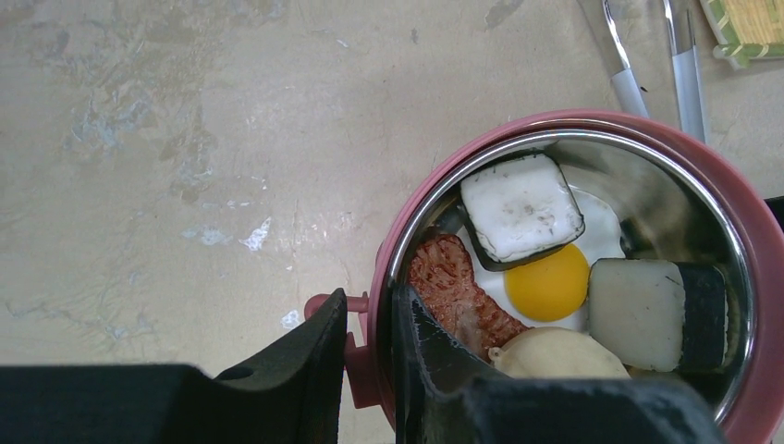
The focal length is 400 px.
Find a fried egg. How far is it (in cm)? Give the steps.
Location: (537, 291)
Edges: (487, 292), (619, 243)
Size in pixels = √((619 - 487)² + (292 - 243)²) = 141 px
Physical size ≈ 6.2 cm
Distance = focal length · physical size / size in pixels = 400 · 6.2 / 141 = 17.6 cm
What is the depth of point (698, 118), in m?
0.275
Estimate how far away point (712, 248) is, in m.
0.140
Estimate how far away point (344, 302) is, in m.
0.122
